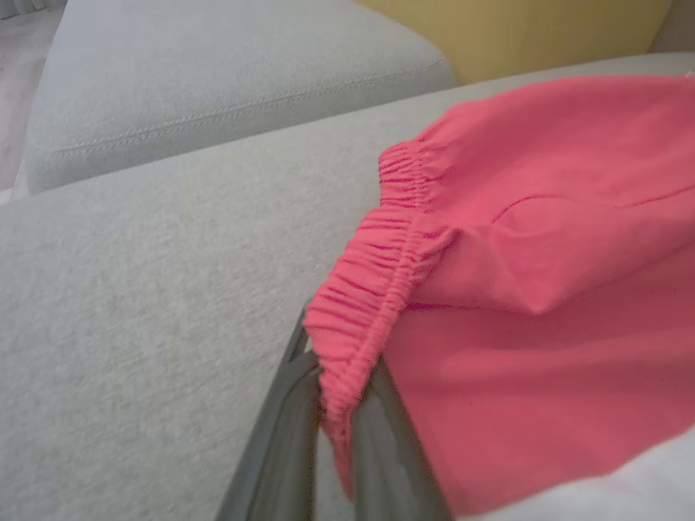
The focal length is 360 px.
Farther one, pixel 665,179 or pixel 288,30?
pixel 288,30

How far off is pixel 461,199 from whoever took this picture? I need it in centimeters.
14.6

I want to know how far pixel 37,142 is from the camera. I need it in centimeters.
35.1

